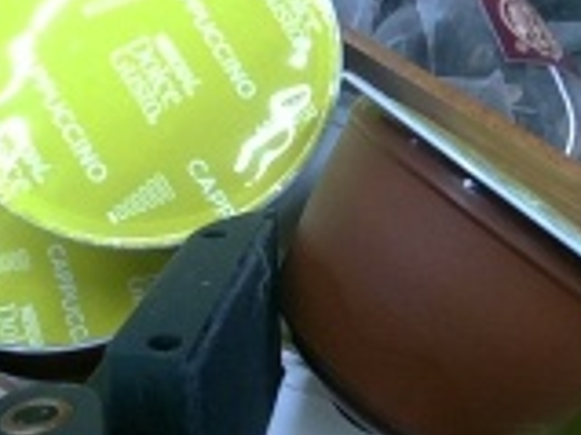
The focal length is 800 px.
- What is the true 3D distance from pixel (305, 159) to pixel (418, 56)?
- 0.035 m
- How far away does pixel (418, 56) sit from the point where this was shot?
- 0.131 m
- farther from camera: pixel (443, 195) than pixel (286, 129)?
- Nope
- what is distance of pixel (272, 74) to the camera
- 0.111 m
- Tell me how far into the scene pixel (217, 89) sits, measured from the camera.
- 0.110 m
